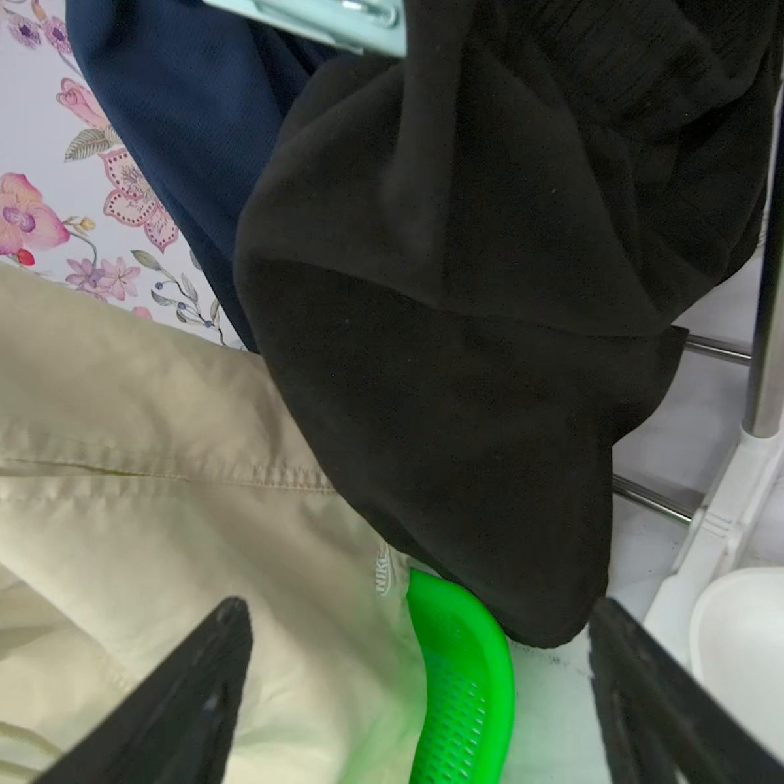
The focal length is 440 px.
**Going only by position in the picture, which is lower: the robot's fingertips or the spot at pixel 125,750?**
The spot at pixel 125,750 is lower in the picture.

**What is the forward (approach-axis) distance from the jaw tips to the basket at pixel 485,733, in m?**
Estimated 0.086 metres.

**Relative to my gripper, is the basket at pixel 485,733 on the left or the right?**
Right for the basket at pixel 485,733.

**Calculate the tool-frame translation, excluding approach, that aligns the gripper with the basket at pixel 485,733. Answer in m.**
Shift 0.041 metres to the right and 0.213 metres down.

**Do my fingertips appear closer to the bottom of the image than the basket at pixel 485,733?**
No.

